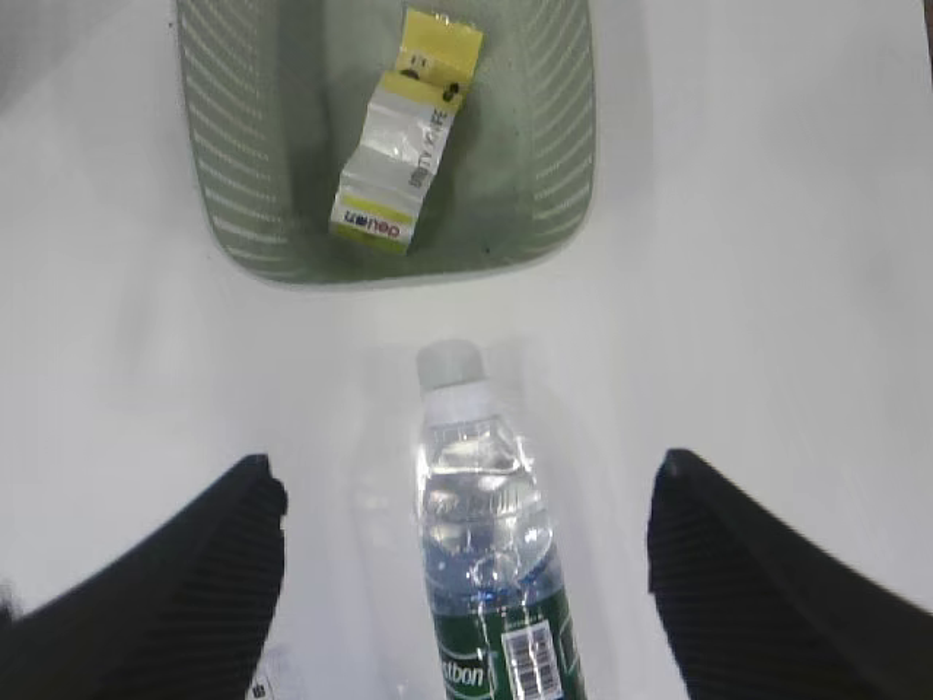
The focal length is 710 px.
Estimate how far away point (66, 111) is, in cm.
35.7
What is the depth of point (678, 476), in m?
0.105
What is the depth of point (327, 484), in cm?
34.7
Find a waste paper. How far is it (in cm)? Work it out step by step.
Location: (397, 131)
Edges: (366, 114), (446, 145)
Size in the image = √((446 - 366)² + (145 - 114)²) = 86 px
Physical size ≈ 3.9 cm
Distance = focal length × physical size / size in the image = 710 × 3.9 / 86 = 32.2 cm
